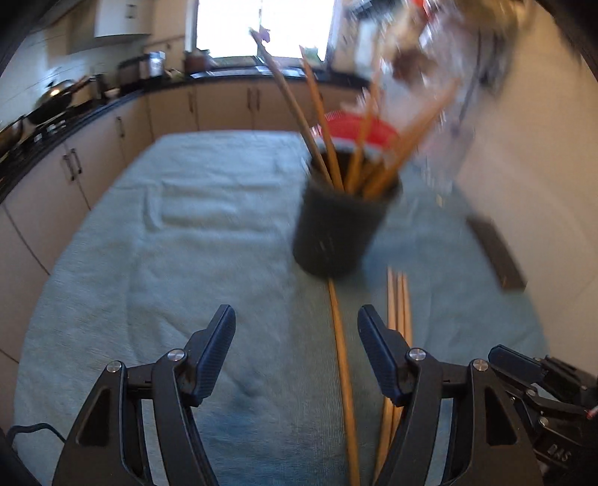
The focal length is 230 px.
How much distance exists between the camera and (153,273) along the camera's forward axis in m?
0.20

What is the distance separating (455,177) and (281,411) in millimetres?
511

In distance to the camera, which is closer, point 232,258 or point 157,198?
point 232,258

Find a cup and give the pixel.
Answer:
[338,228]

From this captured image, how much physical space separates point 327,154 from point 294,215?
10.8 centimetres

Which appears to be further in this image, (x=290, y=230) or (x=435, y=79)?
(x=435, y=79)

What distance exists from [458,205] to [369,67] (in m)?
1.29

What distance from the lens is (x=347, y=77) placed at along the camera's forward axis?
1.25m

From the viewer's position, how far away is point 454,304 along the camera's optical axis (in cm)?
21.3

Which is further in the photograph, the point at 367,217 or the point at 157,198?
the point at 157,198

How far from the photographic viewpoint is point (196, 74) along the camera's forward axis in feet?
3.73

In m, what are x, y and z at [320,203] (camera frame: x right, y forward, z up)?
(0.017, 0.164, 0.033)

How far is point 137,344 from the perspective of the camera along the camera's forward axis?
146 mm

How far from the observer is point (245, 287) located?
0.20 m

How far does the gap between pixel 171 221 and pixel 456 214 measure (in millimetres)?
455

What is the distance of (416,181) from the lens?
0.40m

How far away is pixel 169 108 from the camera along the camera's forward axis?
1090 mm

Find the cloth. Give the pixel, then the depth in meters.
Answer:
[194,232], 0.240 meters

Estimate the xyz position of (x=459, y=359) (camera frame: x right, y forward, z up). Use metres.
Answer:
(0.161, 0.167, -0.109)
